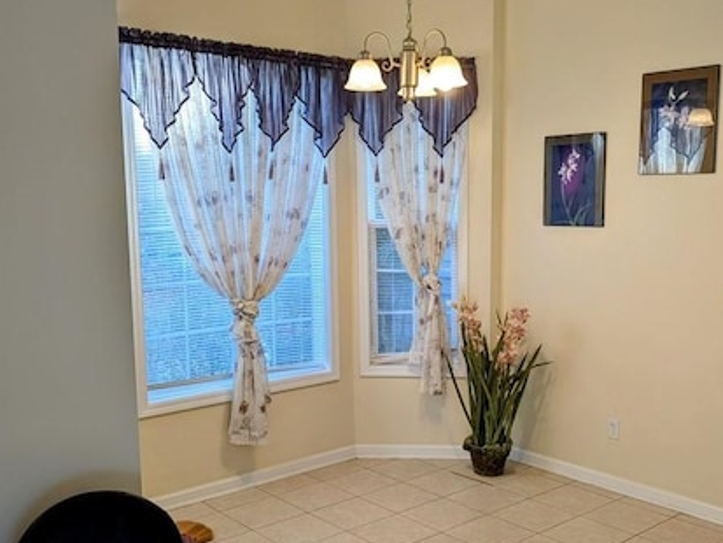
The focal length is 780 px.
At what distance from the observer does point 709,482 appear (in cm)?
386

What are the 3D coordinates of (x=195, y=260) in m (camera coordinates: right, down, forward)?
(-0.88, -0.06, 4.20)

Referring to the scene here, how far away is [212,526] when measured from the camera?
3.95 meters

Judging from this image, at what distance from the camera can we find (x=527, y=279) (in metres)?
4.70

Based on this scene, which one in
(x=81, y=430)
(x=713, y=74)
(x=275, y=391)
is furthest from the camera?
(x=275, y=391)

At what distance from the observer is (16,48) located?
66.6 inches

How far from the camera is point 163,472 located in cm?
417

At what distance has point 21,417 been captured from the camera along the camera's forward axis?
1720mm

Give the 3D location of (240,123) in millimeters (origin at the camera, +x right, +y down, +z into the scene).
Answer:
(-645, -791, 4255)

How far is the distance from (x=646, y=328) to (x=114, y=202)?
10.2ft

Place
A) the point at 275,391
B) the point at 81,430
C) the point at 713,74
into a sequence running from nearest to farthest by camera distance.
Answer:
the point at 81,430 < the point at 713,74 < the point at 275,391

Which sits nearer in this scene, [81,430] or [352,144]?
[81,430]

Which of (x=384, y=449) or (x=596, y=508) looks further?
(x=384, y=449)

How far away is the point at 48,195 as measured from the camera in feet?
5.69

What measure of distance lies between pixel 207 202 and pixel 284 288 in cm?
77

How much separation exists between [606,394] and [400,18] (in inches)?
98.5

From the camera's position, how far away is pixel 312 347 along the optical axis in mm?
4852

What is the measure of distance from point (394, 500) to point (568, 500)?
0.95m

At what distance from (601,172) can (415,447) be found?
6.70ft

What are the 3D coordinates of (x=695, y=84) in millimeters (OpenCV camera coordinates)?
(1646, -916, 3805)

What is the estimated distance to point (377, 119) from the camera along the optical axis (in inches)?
185

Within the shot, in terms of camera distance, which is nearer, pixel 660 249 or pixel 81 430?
pixel 81 430

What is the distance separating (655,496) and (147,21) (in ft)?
11.8
